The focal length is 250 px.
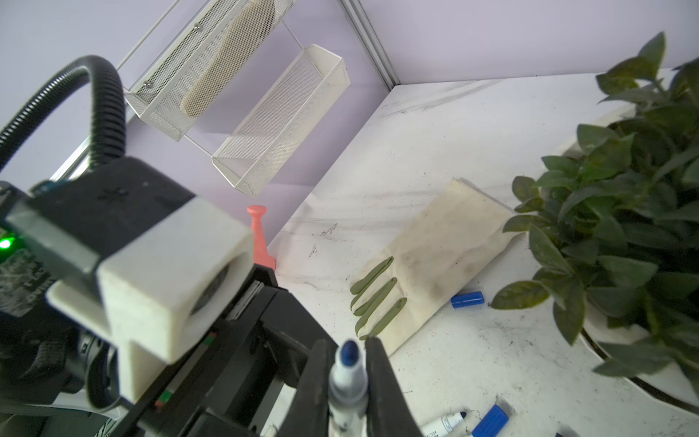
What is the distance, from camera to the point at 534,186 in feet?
0.407

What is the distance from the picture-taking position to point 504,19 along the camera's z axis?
394 millimetres

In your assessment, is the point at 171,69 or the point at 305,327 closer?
the point at 305,327

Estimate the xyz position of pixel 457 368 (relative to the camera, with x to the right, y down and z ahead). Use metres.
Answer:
(0.121, 0.158, 0.263)

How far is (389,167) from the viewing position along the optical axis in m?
0.516

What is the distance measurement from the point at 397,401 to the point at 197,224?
0.066m

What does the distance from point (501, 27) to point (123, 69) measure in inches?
26.18

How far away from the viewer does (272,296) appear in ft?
0.432

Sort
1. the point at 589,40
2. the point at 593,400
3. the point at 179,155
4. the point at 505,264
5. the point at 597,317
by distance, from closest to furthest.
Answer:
the point at 597,317
the point at 593,400
the point at 505,264
the point at 589,40
the point at 179,155

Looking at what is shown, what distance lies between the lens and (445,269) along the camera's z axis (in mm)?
310

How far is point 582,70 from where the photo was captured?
370 millimetres

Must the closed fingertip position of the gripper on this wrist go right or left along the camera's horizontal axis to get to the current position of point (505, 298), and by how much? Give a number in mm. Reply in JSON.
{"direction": "right", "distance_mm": 82}

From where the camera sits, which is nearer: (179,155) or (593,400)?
(593,400)

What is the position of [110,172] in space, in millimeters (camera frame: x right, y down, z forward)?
(-60, -9, 63)

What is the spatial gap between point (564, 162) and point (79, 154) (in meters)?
0.695

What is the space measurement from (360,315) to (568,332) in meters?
0.280

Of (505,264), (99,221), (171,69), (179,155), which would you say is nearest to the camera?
(99,221)

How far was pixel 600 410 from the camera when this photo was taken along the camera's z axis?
0.631ft

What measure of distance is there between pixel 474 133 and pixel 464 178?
0.303 feet

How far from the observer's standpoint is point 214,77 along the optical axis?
413mm

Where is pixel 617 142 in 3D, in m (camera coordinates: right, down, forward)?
(0.117, -0.028, 0.105)

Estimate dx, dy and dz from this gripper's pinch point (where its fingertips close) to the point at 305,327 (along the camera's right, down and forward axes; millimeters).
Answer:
(-19, 4, 29)

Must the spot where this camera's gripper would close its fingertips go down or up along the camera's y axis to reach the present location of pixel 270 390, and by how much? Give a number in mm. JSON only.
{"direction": "down", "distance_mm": 46}

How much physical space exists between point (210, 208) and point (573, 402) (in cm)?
30.3

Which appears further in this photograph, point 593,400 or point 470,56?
point 470,56

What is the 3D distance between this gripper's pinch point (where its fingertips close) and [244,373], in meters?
0.057

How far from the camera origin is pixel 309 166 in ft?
2.282
